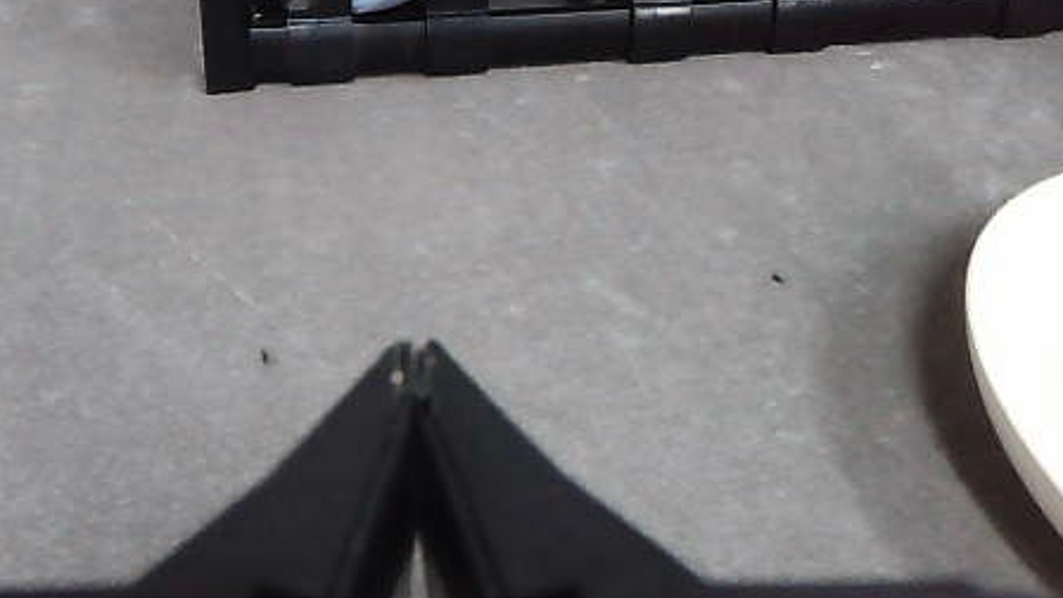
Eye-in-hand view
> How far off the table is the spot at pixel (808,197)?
About 0.0 cm.
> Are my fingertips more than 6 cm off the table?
Yes.
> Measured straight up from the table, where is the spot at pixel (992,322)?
About 2.6 cm.
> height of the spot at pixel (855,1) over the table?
About 1.8 cm.
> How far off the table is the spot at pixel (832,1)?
About 1.9 cm.
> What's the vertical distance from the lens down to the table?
About 20.5 cm.
